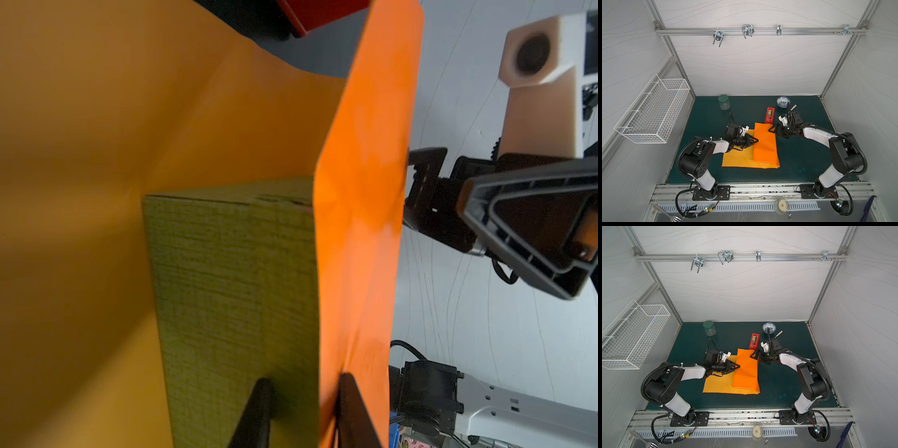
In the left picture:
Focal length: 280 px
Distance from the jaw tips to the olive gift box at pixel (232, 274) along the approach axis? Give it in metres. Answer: 0.009
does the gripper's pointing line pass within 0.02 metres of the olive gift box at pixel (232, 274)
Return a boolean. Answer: false
